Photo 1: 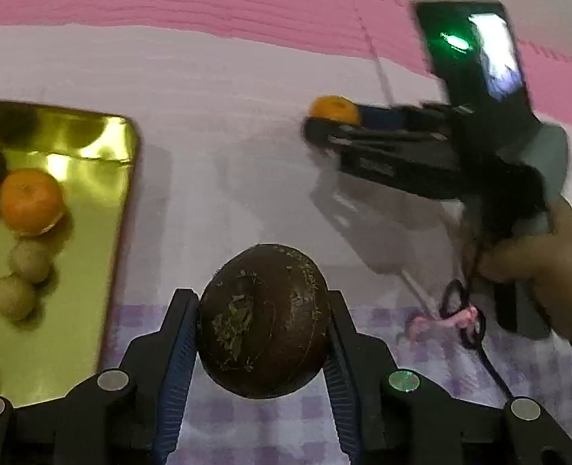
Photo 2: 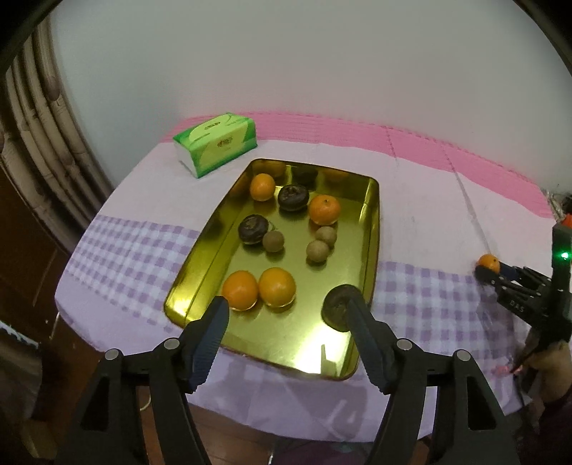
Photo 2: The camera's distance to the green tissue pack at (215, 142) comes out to 13.0 inches.
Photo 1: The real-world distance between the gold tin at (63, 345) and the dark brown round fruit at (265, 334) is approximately 6.1 inches.
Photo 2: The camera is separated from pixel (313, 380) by 6.9 inches.
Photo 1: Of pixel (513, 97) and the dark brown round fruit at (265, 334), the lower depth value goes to the dark brown round fruit at (265, 334).
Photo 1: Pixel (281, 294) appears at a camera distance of 4.0 inches.
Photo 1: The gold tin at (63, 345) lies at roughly 7.7 inches from the camera.
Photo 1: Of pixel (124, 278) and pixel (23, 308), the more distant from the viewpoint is pixel (124, 278).
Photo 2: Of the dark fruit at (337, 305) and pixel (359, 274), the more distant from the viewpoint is pixel (359, 274).
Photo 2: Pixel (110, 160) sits 28.8 inches from the camera.
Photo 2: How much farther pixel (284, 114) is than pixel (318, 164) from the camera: 5.2 inches.
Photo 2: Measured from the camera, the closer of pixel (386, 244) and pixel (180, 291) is pixel (180, 291).
